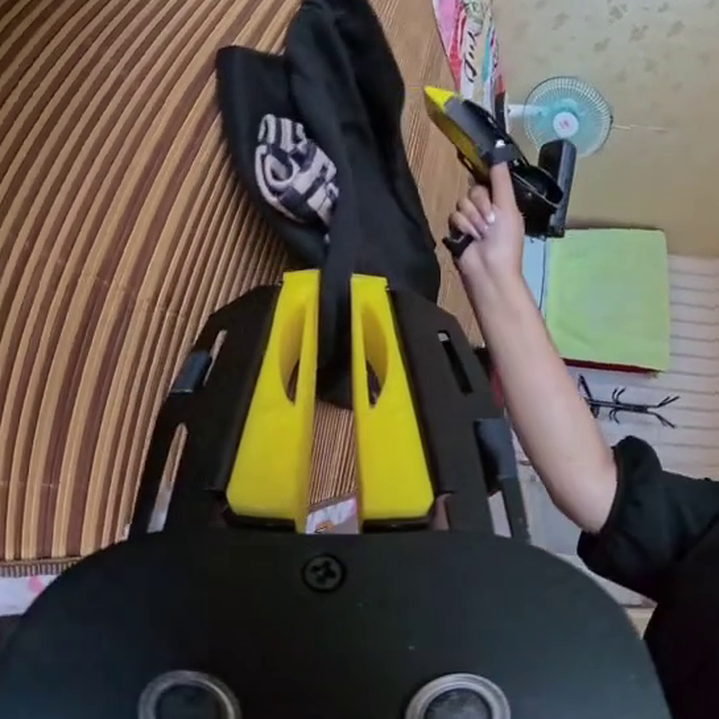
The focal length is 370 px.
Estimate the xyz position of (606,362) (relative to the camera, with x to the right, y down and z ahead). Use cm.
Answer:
(185.2, 9.2, 248.0)

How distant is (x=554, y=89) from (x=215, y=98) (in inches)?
69.36

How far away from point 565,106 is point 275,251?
174.3 centimetres

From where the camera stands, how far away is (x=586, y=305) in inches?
101.67

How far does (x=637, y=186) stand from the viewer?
6.603 ft

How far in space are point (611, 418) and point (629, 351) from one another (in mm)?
543

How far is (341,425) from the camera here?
0.493m

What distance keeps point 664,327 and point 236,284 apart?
3157mm

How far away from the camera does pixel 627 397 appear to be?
2.527 meters

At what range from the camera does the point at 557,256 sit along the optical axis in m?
2.721

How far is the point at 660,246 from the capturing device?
2370 millimetres

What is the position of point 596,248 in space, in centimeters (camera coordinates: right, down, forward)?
(195.6, -81.4, 259.4)

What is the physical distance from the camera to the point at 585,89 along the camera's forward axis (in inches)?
46.18

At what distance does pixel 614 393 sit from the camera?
2.575 meters

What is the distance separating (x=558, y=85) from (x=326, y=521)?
185.6 centimetres

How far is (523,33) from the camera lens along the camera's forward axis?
117.4 cm

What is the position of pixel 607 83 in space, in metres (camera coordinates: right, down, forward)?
(1.308, -1.310, 1.291)

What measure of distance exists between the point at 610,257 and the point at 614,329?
584 millimetres
